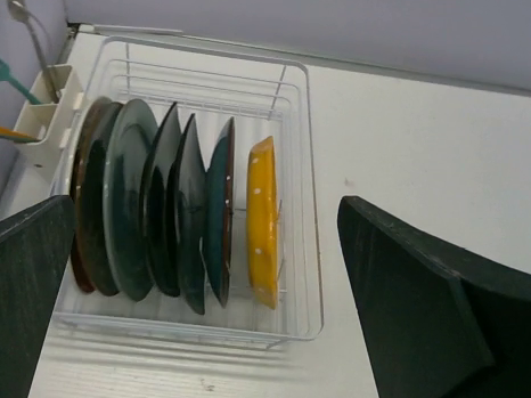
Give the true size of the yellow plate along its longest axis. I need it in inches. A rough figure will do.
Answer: About 7 inches
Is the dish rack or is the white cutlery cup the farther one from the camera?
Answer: The dish rack
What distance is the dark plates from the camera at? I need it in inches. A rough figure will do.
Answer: About 17 inches
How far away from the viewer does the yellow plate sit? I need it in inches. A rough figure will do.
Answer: About 16 inches
